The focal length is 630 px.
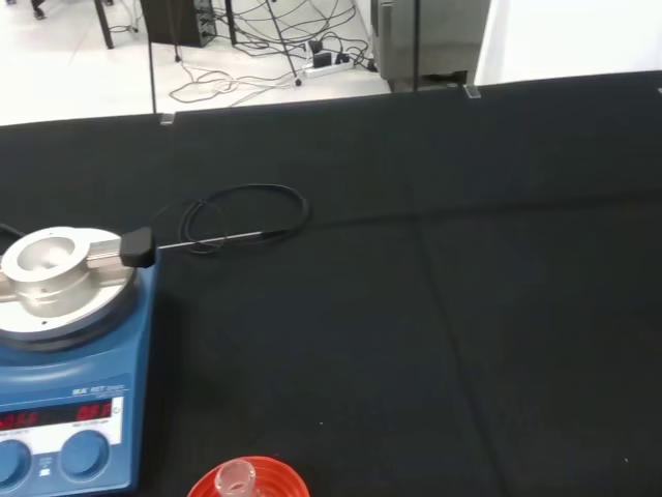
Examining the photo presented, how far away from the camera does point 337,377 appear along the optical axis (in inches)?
23.68

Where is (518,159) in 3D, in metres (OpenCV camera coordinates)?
(0.253, -0.123, 0.870)

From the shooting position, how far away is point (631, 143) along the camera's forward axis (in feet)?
2.92

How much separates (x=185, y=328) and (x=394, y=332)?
216 millimetres

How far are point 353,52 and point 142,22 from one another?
3.680ft

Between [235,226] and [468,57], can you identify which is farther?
[468,57]

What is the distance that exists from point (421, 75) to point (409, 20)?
23.1 centimetres

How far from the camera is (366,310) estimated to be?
2.187 feet

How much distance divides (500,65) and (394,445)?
1.45 m

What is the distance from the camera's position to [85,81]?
271.2 centimetres

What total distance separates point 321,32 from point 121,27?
3.270 ft

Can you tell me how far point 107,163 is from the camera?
0.91 meters

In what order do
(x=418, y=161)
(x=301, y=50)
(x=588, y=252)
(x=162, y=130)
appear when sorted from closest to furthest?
(x=588, y=252) < (x=418, y=161) < (x=162, y=130) < (x=301, y=50)

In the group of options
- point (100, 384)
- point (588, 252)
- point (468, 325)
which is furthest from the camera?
point (588, 252)

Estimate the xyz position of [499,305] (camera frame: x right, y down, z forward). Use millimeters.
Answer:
(173, 59, 664)

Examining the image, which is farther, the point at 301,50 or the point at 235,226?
the point at 301,50

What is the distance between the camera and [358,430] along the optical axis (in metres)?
0.56

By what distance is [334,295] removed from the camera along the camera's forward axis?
684mm

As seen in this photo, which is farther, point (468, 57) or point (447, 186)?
point (468, 57)

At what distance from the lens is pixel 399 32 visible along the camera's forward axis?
2.10 m

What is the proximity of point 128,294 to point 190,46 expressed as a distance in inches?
102.29

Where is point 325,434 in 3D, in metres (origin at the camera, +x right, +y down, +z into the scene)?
(-0.008, 0.162, 0.555)

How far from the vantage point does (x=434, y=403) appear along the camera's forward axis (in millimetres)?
575
